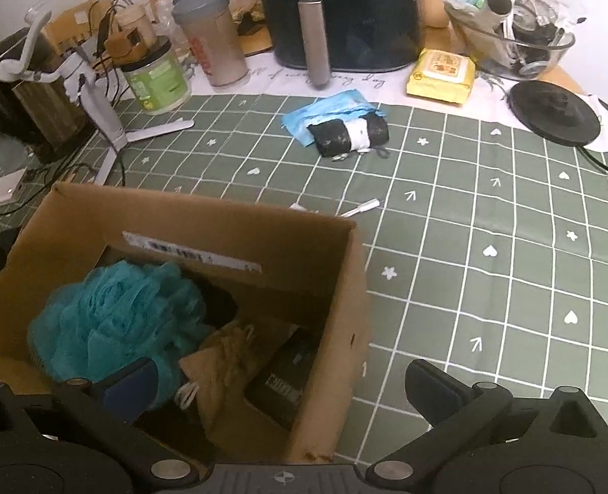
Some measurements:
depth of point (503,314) 31.3 centimeters
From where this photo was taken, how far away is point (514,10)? 42.6 centimeters
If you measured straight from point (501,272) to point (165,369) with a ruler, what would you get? 30.9 centimeters
